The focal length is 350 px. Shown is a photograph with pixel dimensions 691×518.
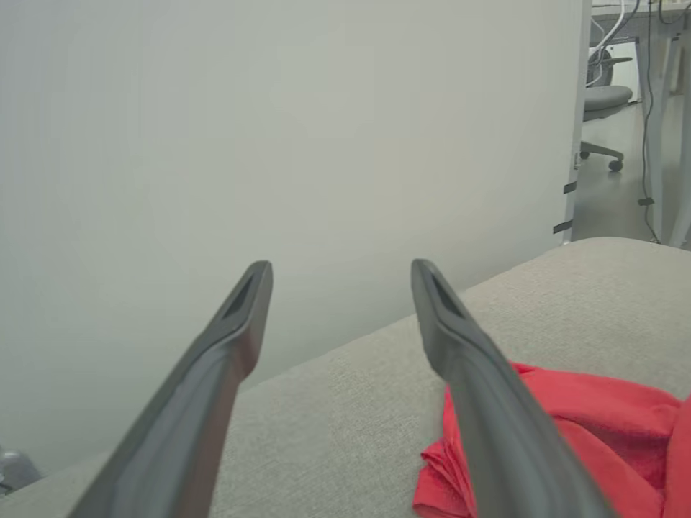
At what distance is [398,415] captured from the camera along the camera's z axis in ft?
1.08

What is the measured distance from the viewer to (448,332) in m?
0.08

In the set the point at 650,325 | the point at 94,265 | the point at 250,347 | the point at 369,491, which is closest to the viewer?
the point at 250,347

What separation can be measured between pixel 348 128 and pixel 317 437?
1.451 ft

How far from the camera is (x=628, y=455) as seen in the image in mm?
242

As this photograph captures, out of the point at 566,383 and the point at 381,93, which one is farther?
the point at 381,93

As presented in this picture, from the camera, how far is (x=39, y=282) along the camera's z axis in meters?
0.45

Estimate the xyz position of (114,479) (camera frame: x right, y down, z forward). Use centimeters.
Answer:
(-3.4, 3.3, 5.0)

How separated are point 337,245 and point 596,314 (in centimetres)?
37.6

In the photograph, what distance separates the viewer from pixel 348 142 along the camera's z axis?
0.56 metres

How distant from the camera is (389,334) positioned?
467 millimetres

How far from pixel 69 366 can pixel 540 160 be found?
3.087 feet

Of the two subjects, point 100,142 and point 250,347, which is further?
point 100,142

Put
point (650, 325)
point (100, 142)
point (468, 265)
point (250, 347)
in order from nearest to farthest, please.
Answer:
point (250, 347), point (650, 325), point (100, 142), point (468, 265)

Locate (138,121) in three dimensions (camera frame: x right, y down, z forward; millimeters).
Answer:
(-273, -182, 440)

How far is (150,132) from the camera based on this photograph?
1.472 feet

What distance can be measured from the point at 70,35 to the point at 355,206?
1.477ft

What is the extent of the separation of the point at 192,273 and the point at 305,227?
7.60 inches

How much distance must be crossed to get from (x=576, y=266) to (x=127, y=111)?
67.1 centimetres

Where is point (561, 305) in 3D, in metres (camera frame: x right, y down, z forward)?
(0.270, 0.058, 0.451)

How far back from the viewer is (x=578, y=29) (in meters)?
0.67

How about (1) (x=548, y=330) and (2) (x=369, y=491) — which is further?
(1) (x=548, y=330)

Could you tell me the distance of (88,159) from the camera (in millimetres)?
430
